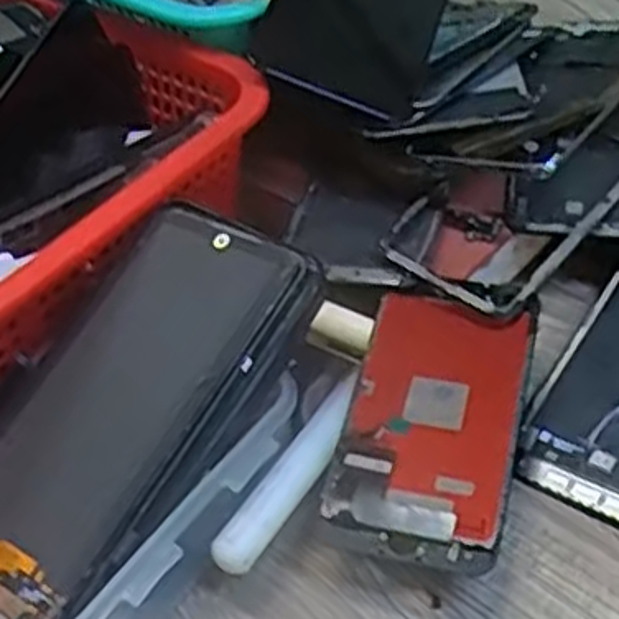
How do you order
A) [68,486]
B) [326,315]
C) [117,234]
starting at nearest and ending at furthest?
[68,486] → [117,234] → [326,315]

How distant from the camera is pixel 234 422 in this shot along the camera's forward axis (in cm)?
35.2

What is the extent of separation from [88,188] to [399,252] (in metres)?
0.13

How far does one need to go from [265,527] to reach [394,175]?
0.18 metres

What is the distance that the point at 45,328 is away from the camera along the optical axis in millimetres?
392

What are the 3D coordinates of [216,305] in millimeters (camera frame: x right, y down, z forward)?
(-33, -1, 360)

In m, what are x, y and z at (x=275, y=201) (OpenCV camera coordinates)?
(-0.016, -0.050, 0.482)

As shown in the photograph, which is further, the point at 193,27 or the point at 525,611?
the point at 193,27

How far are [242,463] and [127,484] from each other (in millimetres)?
42

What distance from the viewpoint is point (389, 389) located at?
0.39m

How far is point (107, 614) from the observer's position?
0.32 metres

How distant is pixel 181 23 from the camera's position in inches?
17.96

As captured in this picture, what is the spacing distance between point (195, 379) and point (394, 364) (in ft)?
0.30

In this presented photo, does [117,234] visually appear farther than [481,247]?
No

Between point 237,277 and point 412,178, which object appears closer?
point 237,277

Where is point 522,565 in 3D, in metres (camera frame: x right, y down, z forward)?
(0.077, 0.093, 0.372)

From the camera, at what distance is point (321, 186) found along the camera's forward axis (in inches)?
18.82

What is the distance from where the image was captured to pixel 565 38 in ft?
1.75

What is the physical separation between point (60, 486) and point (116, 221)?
0.10 metres

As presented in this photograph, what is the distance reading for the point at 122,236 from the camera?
0.40m

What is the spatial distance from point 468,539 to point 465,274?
13.1 centimetres

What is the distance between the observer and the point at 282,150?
0.49 meters

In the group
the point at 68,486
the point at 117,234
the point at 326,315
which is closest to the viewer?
the point at 68,486
